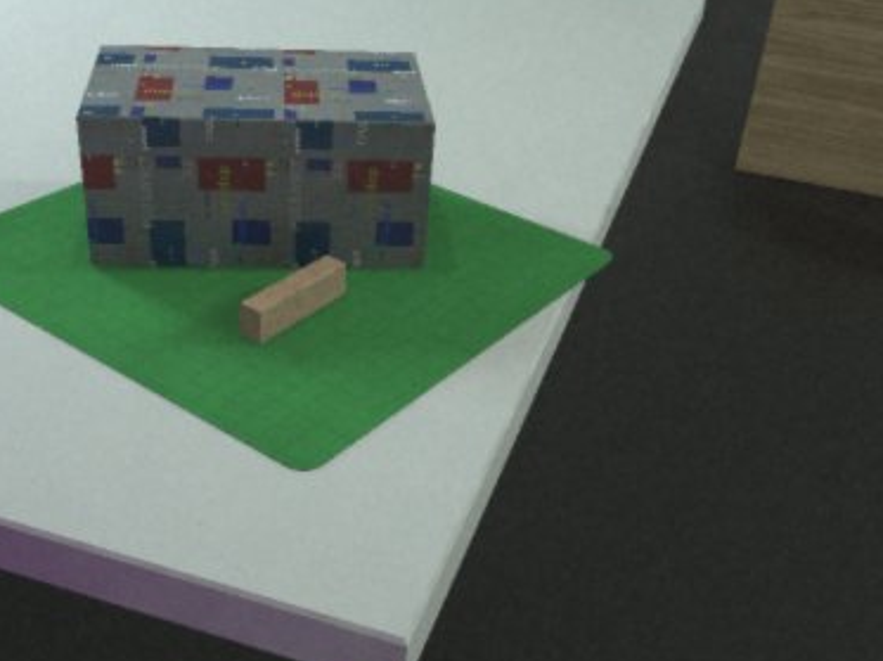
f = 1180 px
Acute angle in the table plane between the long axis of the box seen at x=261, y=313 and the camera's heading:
32 deg
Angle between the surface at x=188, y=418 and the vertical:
87 deg
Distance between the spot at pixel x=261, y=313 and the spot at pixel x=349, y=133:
10.9 cm
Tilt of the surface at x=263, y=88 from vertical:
90 deg
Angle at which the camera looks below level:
32 deg
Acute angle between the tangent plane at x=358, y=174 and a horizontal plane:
90 deg
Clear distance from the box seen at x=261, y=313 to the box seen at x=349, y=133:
2.0 cm
